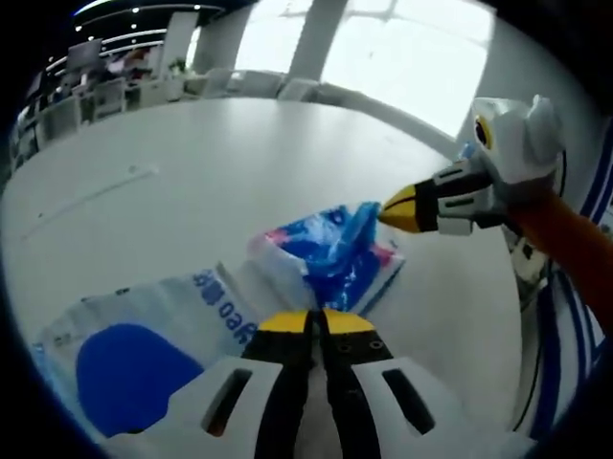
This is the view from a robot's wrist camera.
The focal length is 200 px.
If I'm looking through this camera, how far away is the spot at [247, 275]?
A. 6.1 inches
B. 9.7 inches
A. 6.1 inches
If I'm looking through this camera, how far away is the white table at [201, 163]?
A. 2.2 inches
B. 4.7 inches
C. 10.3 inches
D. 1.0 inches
C. 10.3 inches
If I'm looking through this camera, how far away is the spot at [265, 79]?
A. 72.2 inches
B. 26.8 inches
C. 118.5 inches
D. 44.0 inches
A. 72.2 inches
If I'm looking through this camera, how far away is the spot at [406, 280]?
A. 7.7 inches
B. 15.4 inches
A. 7.7 inches
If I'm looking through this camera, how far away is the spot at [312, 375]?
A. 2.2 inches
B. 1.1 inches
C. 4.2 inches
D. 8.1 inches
C. 4.2 inches
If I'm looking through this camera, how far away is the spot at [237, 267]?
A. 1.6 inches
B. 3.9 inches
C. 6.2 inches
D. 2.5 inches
C. 6.2 inches
